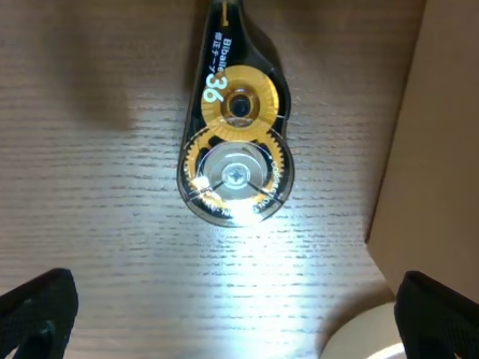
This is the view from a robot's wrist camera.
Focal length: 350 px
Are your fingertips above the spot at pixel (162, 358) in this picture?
Yes.
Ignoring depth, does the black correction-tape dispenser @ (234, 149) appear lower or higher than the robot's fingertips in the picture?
The black correction-tape dispenser @ (234, 149) is higher in the picture.
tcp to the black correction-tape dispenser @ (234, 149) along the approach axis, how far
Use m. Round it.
0.05 metres along the approach axis.
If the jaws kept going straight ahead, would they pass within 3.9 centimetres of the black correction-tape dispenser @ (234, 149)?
yes
